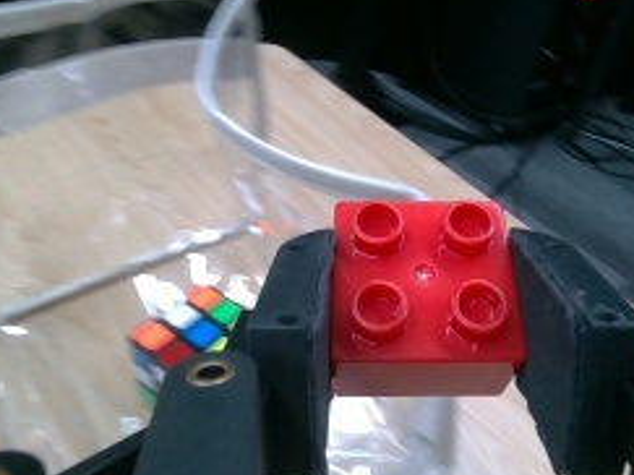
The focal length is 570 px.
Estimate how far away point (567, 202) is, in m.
1.67
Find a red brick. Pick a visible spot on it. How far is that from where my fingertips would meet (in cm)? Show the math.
Where the fingertips would meet: at (419, 268), depth ≈ 11.2 cm
Red brick: at (423, 301), depth ≈ 9.5 cm
Forward = object depth - fingertip depth = 9.5 - 11.2 = -1.7 cm
Right of the fingertips ≈ -0.1 cm
Down from the fingertips ≈ 0.5 cm
Total distance = √(forward² + right² + down²) = √((-1.7)² + (-0.1)² + 0.5²) = 1.8 cm
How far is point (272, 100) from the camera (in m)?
0.60
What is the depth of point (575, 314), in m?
0.07
